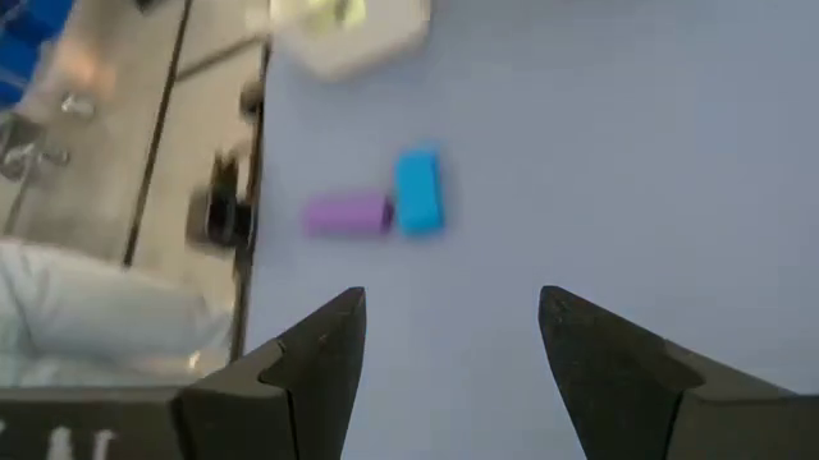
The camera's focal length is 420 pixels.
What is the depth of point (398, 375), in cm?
26.8
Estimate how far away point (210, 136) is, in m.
2.012
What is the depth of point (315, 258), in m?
0.331
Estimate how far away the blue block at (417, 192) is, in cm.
31.0
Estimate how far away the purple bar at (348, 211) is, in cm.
32.2
